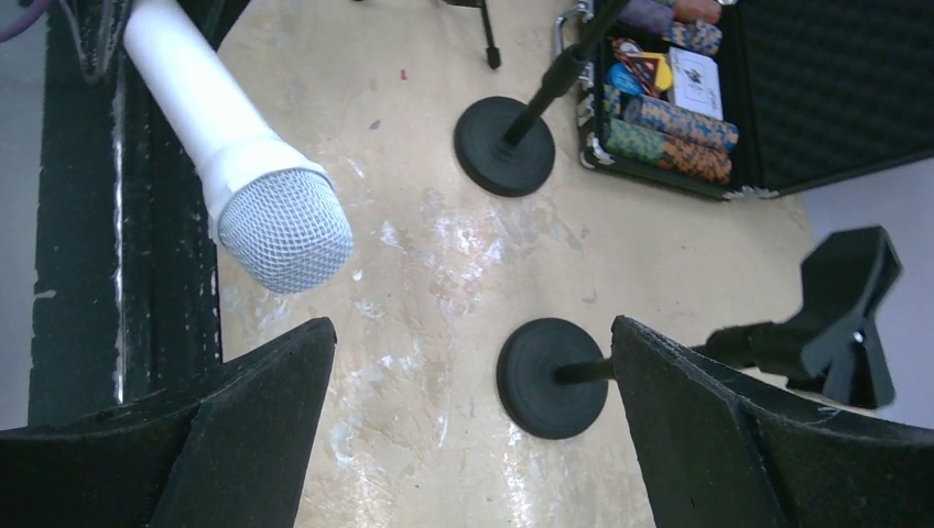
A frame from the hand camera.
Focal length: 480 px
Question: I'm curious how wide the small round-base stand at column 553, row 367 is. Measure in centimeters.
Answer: 10.8 cm

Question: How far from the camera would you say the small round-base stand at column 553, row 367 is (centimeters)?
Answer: 43.1 cm

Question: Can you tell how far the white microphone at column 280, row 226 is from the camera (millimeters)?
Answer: 166 mm

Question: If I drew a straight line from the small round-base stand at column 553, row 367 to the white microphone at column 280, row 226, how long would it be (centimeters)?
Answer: 31.6 cm

